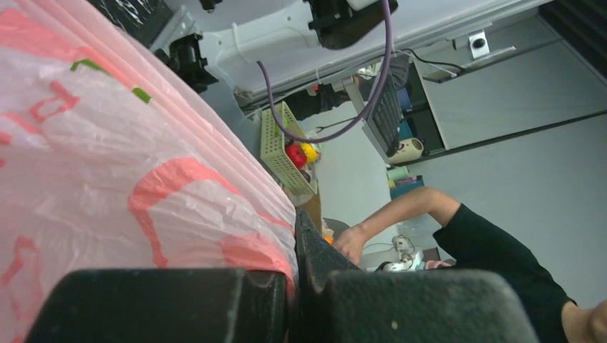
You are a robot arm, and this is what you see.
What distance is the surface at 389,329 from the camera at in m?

0.03 meters.

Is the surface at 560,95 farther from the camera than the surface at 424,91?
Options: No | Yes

No

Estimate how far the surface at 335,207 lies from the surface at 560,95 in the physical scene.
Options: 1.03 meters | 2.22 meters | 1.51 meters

2.22 meters

